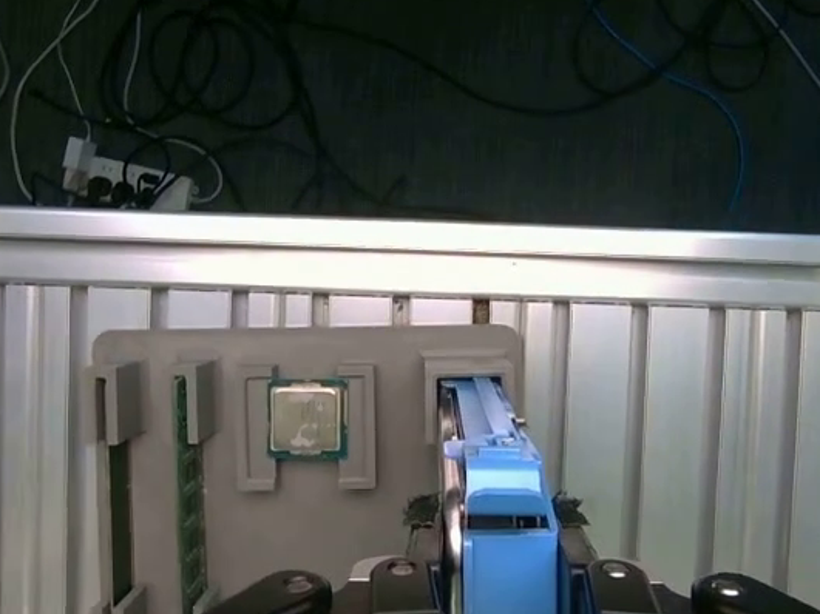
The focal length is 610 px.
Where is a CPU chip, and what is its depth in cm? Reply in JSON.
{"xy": [308, 418], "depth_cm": 28.3}
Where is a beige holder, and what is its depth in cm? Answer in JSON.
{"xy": [386, 357], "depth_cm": 29.6}
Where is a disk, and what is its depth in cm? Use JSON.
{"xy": [485, 426], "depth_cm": 17.8}
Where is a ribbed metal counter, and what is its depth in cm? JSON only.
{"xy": [723, 426], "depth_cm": 30.9}
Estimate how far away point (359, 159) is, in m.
1.118
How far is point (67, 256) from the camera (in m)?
0.298
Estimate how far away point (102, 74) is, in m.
1.110
